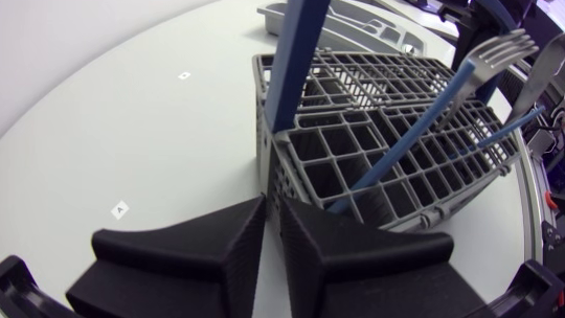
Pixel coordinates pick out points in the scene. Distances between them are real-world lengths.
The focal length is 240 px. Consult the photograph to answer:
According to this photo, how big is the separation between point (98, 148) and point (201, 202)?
16.4 centimetres

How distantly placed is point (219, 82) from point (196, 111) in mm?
71

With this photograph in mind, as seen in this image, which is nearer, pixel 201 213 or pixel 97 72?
pixel 201 213

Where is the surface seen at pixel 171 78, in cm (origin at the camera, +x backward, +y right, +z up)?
(-33.2, -17.7, 12.5)

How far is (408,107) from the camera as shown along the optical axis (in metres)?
0.149

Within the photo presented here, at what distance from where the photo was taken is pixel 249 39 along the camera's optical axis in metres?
0.433

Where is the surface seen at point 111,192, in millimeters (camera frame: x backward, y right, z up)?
(-205, -182, -41)

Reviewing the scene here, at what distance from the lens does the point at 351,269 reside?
0.128ft

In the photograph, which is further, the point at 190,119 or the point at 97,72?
the point at 97,72

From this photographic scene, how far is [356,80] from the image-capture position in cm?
15.7

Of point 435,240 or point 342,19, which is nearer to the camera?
point 435,240

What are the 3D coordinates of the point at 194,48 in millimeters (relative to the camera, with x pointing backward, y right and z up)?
(-396, -169, 209)

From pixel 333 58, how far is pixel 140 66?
355 millimetres

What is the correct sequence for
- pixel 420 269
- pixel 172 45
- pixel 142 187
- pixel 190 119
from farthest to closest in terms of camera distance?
pixel 172 45 > pixel 190 119 > pixel 142 187 > pixel 420 269

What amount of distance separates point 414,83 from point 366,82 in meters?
0.053

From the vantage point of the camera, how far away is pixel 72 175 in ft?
0.675

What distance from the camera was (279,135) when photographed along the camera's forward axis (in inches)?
4.76

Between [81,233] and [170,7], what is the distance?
59.5 cm

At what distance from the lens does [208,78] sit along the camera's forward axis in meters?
0.337

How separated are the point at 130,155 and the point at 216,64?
8.40 inches

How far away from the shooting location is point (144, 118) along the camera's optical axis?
10.79 inches

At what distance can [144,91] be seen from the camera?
1.011 ft

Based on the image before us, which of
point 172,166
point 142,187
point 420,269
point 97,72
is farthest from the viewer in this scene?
point 97,72
